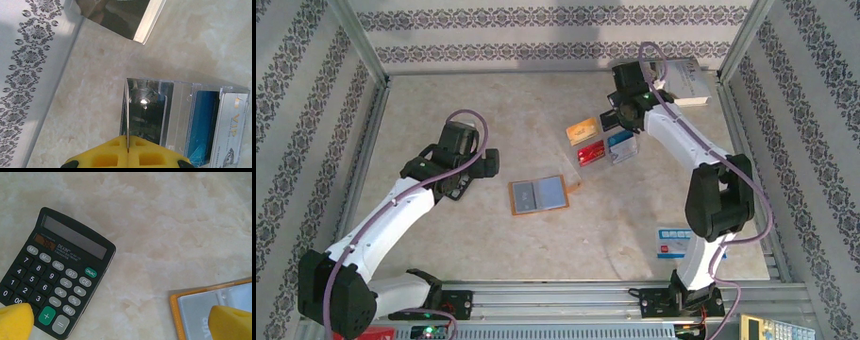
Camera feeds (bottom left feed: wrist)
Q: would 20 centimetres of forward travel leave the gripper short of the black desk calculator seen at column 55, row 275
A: no
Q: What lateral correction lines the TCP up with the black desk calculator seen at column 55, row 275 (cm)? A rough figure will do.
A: left: 9 centimetres
